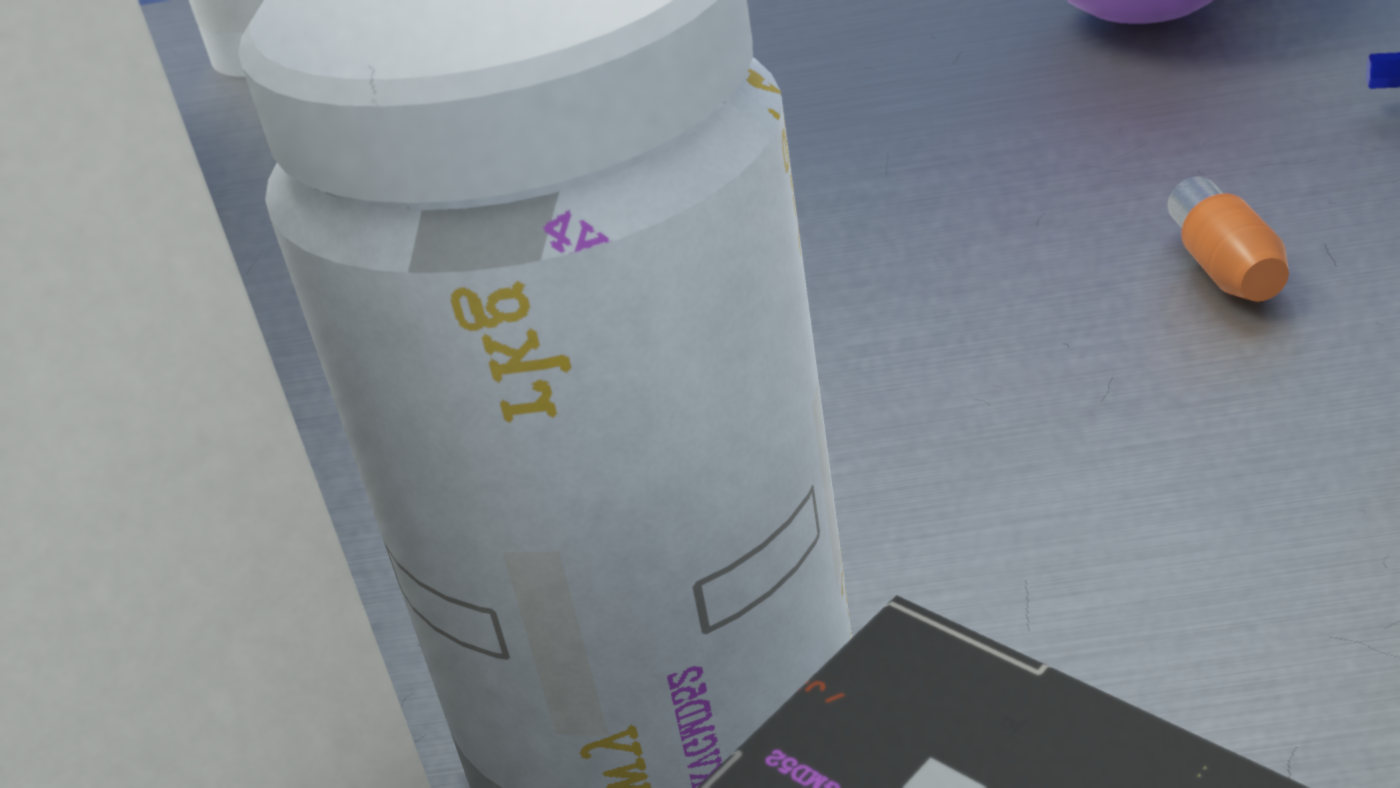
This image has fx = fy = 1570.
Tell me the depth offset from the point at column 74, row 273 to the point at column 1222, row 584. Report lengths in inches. 5.2 inches.
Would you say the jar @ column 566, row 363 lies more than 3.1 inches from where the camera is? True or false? True.
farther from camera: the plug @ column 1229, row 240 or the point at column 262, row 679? The plug @ column 1229, row 240.
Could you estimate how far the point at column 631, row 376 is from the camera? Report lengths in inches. 6.8 inches.
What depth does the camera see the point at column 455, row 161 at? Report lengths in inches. 6.3 inches.
